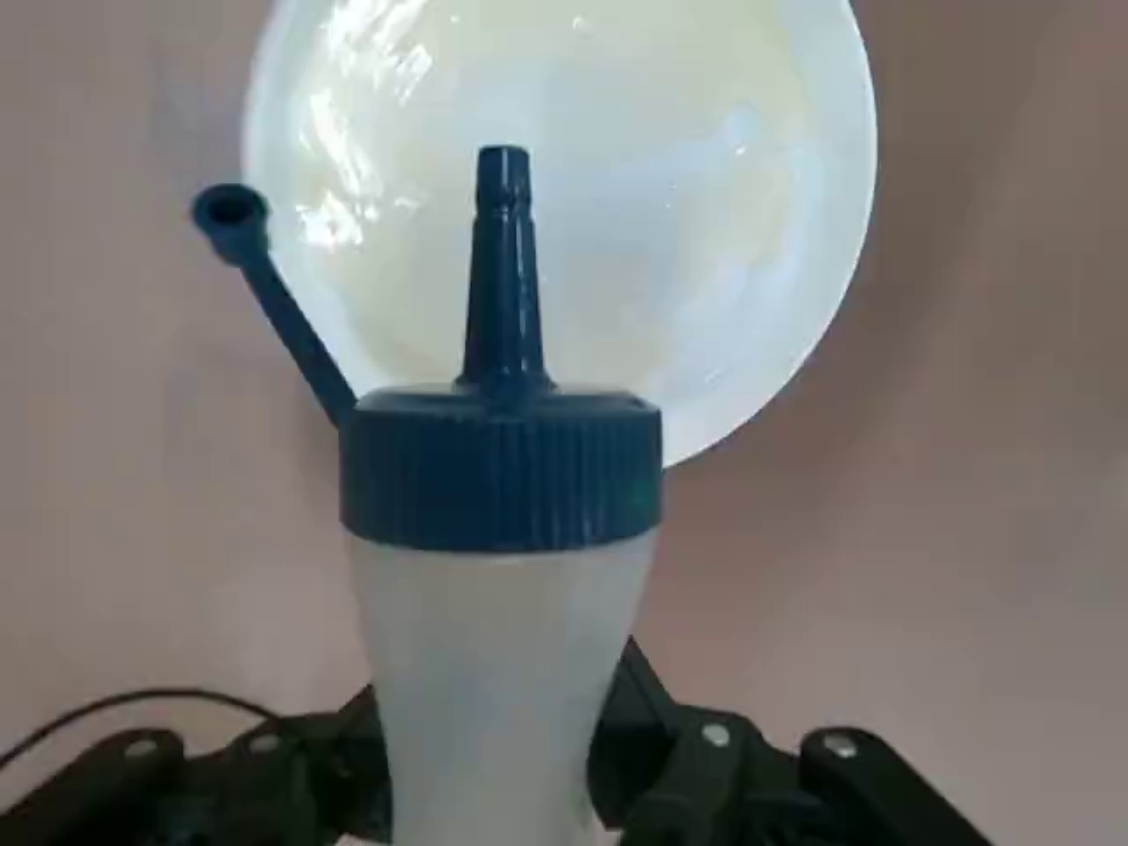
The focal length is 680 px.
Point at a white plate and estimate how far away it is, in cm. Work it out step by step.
Position in the image: (698, 133)
Endpoints: (272, 232), (864, 232)
Apparent size = 864 - 272 = 592 px
Actual size ≈ 18.0 cm
Distance from the camera = focal length * actual size / apparent size = 680 * 18.0 / 592 = 20.7 cm
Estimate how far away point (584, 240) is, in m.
0.222
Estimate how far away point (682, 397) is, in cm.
24.0
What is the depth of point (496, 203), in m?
0.100
